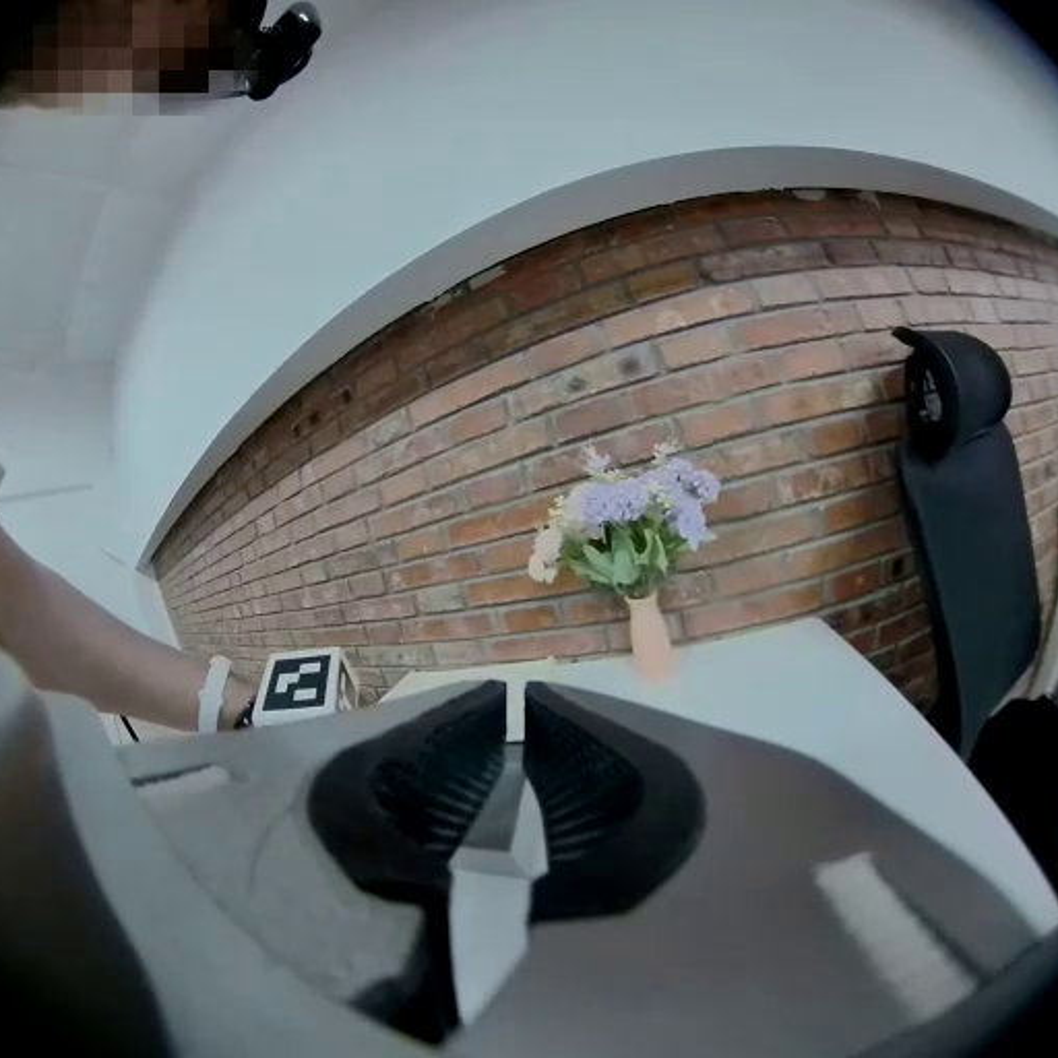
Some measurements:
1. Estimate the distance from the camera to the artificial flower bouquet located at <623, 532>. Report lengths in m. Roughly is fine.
It's about 0.37 metres away.
